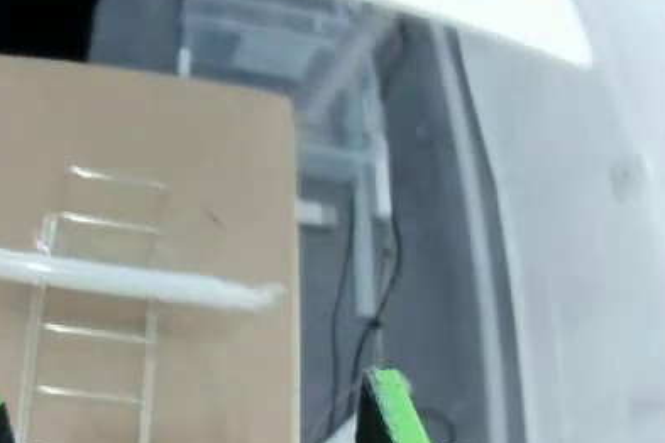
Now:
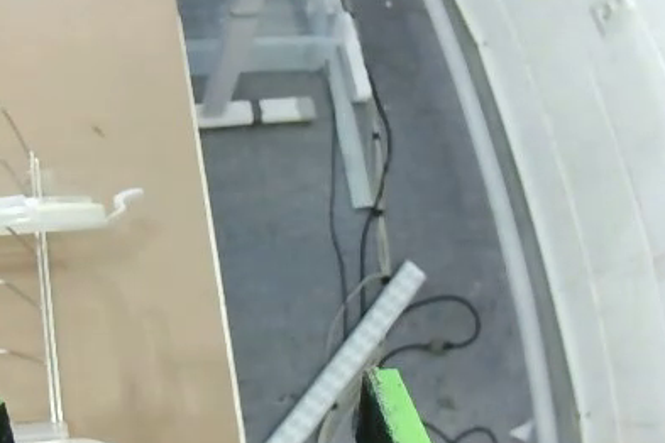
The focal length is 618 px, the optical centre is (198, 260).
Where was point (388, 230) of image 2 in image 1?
[384, 342]
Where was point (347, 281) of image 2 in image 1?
[339, 383]
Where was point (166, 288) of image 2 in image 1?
[252, 368]
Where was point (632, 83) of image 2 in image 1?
[634, 242]
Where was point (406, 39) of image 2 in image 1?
[431, 166]
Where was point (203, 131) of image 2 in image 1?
hidden
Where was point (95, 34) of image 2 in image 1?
[219, 131]
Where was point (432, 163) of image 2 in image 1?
[434, 286]
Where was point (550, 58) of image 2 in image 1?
[562, 207]
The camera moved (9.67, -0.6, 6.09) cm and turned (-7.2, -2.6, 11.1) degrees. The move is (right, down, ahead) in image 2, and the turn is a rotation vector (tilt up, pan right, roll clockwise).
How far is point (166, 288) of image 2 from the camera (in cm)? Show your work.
Same point in image 1: (252, 368)
Lens distortion: small
Corrected for the turn = (252, 368) rotated by (7.2, 2.6, -11.1) degrees = (292, 275)
Parallax in x = 292 − 166 = 126 px
Pixels from centre = 292 − 198 = 94 px
Depth = (focal length × move right − pixels from centre × move ahead) / parallax = (618 × 9.67 − 94 × 6.09) / 126 = (5976.06 − 572.46) / 126 = 5403.6 / 126 = 42.9 cm
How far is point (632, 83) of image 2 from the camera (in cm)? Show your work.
Same point in image 1: (634, 242)
Lens distortion: too large to triangulate
Estimated depth ≈ 101.1 cm
